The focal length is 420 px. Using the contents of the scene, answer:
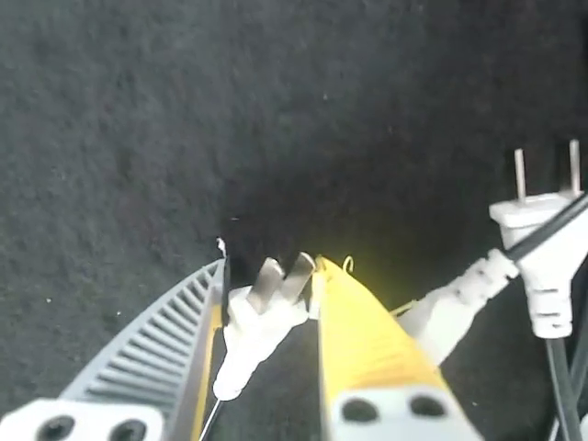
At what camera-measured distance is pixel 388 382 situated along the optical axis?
8.5 centimetres

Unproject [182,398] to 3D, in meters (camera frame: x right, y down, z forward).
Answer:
(-0.020, 0.036, 0.082)

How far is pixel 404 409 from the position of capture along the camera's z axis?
0.250ft

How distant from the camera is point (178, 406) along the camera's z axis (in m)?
0.08

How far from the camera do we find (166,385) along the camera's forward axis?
0.08 metres

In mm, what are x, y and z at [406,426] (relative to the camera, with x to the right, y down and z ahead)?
(21, 37, 73)

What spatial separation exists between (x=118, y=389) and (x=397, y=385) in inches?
2.16

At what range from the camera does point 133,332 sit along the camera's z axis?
0.315ft

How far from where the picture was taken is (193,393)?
0.09m

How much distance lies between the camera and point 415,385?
8.3cm

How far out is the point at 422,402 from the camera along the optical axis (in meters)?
0.08

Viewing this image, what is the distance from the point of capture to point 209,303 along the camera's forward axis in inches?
4.24

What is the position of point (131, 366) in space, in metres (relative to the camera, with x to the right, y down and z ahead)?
(-0.032, 0.031, 0.088)
